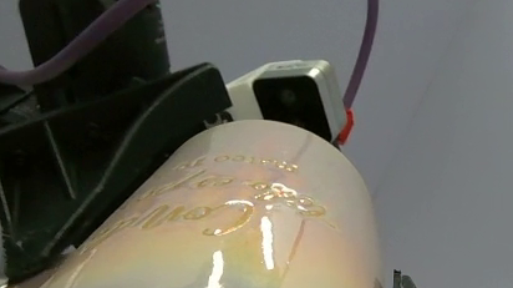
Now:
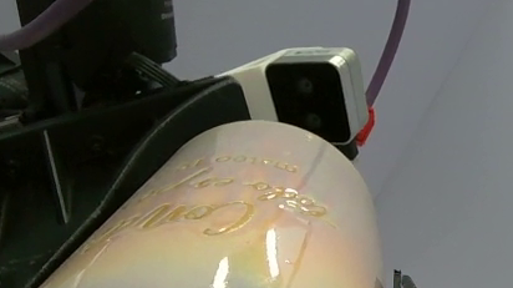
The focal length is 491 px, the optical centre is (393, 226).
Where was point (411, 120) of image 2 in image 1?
[402, 119]
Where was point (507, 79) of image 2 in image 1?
[493, 73]
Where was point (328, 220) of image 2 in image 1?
moved
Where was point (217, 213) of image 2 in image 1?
moved
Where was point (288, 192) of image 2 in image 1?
moved
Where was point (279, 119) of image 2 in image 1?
hidden
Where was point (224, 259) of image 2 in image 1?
moved
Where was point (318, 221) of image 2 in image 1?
moved
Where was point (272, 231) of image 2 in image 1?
moved
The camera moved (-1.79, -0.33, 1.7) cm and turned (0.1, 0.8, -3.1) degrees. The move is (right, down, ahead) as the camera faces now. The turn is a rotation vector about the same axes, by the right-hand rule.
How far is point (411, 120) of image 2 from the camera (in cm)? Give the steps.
Match in image 1: (402, 119)
Lens distortion: small
Corrected for the turn = (402, 119) rotated by (-0.1, -0.8, 3.1) degrees = (401, 120)
Parallax in x = 401 - 411 = -10 px
Pixels from centre = 401 - 393 = 8 px
Depth = (focal length * move right - pixels from centre * move ahead) / parallax = (491 * (-1.79) - 8 * 1.7) / (-10) = (-878.89 - 13.6) / (-10) = -892.49 / (-10) = 89.2 cm
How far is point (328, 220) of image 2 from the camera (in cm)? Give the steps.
Match in image 1: it moved, so can't triangulate
Estimated depth: about 12.9 cm
